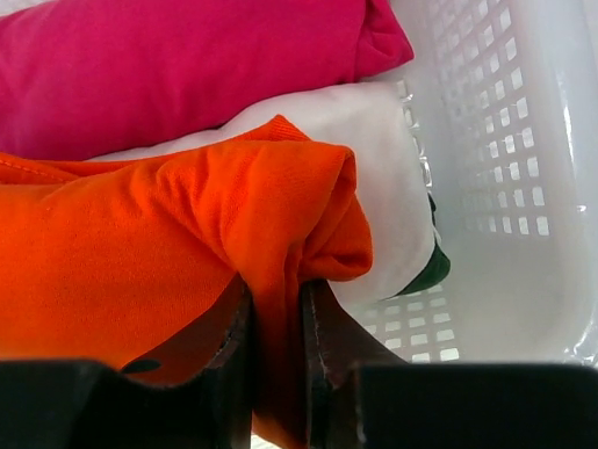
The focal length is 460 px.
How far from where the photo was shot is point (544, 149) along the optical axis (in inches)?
5.70

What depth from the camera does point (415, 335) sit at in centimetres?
25.7

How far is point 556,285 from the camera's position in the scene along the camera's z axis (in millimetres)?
150

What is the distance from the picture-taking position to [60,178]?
0.564 feet

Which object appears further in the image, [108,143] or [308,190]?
[108,143]

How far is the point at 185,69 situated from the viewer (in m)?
0.22

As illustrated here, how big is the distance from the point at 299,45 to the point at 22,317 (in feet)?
0.54

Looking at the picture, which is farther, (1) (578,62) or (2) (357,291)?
(2) (357,291)

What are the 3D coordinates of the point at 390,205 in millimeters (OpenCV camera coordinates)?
(41, -9, 197)

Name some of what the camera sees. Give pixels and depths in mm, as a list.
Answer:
- rolled magenta shirt (180, 36): 218 mm
- roll (134, 251): 139 mm
- basket (528, 111): 148 mm
- rolled white shirt (389, 169): 202 mm

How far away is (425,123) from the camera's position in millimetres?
236

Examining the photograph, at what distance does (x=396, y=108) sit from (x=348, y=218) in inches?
3.94

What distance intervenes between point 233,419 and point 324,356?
1.9 cm

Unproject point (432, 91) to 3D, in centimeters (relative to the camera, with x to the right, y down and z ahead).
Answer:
(6.8, -6.9, 22.7)

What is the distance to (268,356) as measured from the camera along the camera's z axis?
11.3cm

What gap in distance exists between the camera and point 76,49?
225mm

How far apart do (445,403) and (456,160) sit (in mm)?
208

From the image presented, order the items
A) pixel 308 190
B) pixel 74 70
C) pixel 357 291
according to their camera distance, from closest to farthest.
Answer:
pixel 308 190
pixel 357 291
pixel 74 70
